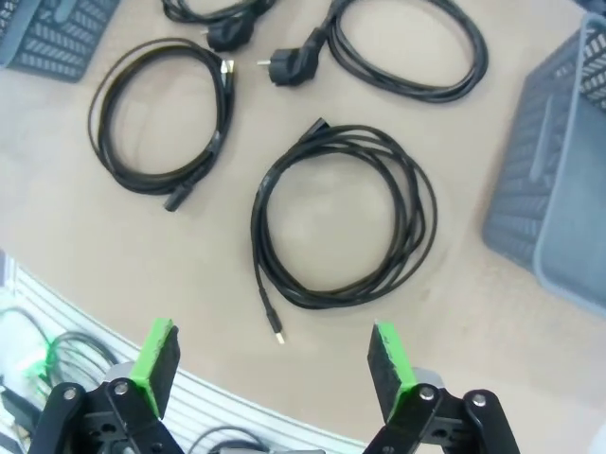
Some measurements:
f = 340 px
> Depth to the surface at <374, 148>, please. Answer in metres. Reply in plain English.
The surface at <374, 148> is at a depth of 0.286 m.
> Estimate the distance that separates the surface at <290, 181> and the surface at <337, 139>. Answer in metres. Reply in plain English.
A straight line from the surface at <290, 181> to the surface at <337, 139> would be 0.061 m long.
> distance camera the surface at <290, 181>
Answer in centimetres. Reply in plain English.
The depth of the surface at <290, 181> is 32.3 cm.
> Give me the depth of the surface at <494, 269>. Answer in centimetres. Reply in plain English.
The camera sees the surface at <494, 269> at a depth of 30.4 cm.
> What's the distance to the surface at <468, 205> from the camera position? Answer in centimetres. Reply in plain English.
The distance between the lens and the surface at <468, 205> is 30.2 cm.
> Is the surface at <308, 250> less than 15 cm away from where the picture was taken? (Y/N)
N
